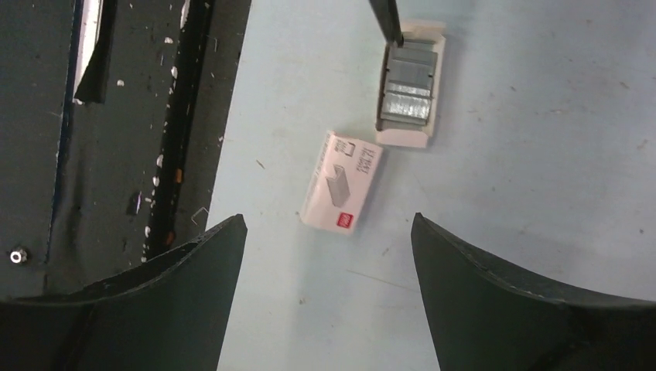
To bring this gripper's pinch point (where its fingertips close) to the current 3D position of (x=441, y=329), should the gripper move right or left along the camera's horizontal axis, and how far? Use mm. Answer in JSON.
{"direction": "right", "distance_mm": 39}

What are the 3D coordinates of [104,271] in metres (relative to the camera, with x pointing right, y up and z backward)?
(-0.148, -0.056, -0.216)

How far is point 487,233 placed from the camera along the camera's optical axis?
20.7 cm

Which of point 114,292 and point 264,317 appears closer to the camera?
point 114,292

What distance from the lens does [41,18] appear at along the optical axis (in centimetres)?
19.0

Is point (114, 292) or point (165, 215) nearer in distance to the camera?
point (114, 292)

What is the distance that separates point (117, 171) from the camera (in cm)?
20.5

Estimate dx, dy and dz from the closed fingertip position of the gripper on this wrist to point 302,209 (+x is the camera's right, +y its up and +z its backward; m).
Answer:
(-0.016, 0.002, -0.057)

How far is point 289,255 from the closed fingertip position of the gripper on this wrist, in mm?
74

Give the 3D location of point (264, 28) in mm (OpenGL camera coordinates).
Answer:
(-38, 91, -192)

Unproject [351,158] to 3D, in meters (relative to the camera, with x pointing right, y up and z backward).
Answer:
(0.012, 0.016, -0.193)

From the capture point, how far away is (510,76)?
191 millimetres

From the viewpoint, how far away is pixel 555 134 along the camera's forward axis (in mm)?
196

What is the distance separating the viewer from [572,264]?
208mm

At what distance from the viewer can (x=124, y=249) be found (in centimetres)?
21.3

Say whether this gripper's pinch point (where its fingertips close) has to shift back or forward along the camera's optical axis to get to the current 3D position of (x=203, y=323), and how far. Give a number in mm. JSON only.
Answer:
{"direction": "back", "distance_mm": 49}

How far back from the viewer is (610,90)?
0.191 metres

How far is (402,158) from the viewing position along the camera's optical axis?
0.660 ft

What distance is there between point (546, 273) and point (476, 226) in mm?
56

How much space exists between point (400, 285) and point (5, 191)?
0.839ft

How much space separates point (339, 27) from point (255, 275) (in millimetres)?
161

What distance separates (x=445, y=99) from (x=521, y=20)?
59 millimetres

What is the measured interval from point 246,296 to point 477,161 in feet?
0.555

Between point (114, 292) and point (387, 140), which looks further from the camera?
point (387, 140)

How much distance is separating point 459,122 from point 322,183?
0.089m
